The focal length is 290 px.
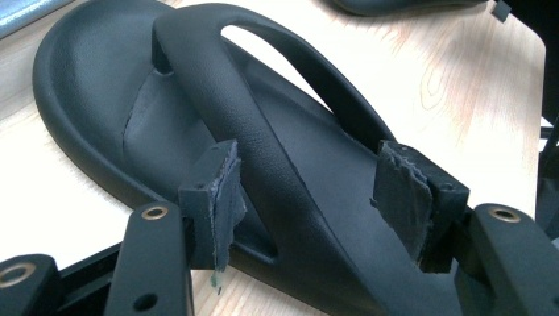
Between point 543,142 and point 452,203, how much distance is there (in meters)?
0.33

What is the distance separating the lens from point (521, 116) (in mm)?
296

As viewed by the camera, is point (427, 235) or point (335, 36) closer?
point (427, 235)

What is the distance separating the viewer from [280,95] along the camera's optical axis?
174 millimetres

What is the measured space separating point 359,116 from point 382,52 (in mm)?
130

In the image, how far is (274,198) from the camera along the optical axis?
12.1cm

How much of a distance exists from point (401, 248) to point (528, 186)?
7.25 inches

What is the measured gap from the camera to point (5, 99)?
0.15 metres

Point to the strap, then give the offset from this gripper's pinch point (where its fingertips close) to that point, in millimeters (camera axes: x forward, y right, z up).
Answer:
[264, 132], offset (8, -16, 13)

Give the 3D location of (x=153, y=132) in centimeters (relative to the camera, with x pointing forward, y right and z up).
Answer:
(14.6, -6.5, 1.3)

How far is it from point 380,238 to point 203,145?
0.354 feet

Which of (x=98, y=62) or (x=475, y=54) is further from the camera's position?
(x=475, y=54)

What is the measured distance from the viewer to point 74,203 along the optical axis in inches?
5.40

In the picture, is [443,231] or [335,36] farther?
[335,36]

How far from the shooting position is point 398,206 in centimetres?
8.8

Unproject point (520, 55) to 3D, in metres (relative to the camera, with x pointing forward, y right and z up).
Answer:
(0.349, 0.295, 0.126)

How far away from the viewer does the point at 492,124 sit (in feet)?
0.90

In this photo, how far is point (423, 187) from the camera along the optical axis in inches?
2.96
